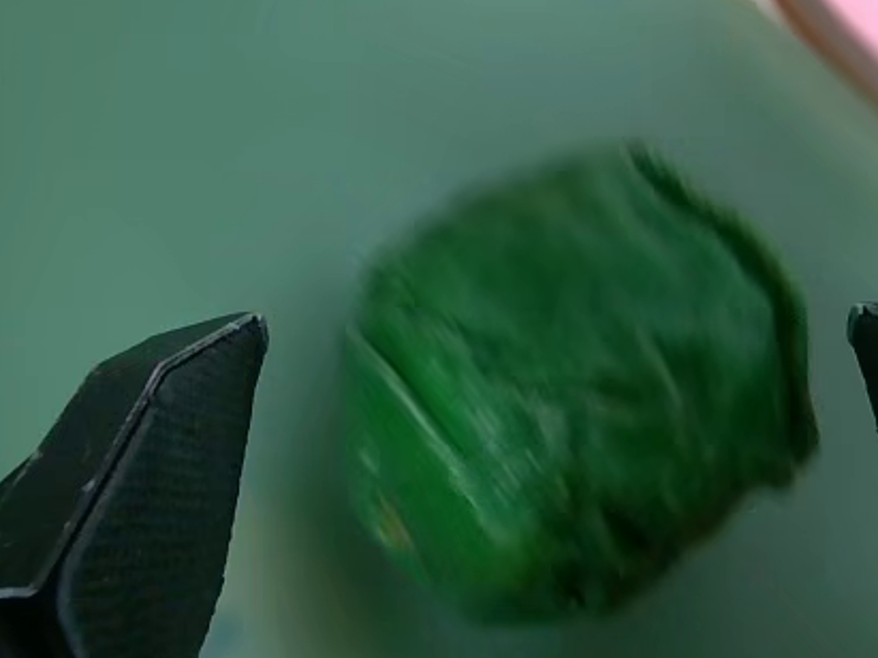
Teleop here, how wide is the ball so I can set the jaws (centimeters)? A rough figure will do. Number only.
6
